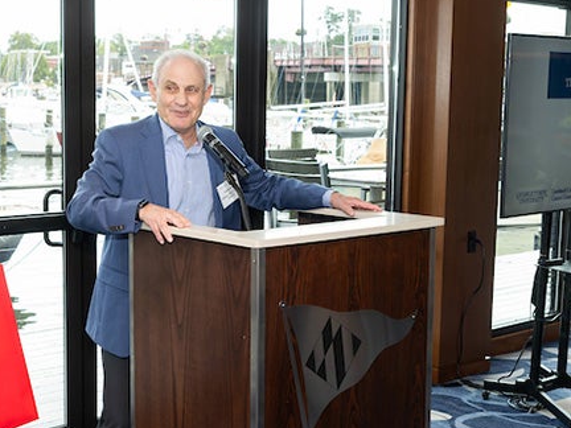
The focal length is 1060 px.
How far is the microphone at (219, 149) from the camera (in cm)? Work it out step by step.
Opposite edges: (198, 123), (242, 178)
True size across the line of sight ≈ 20.8 cm
Size in pixels = √((242 − 198)² + (178 − 123)²) = 70 px
Distance from the camera = focal length × true size / size in pixels = 1060 × 20.8 / 70 = 315.0 cm
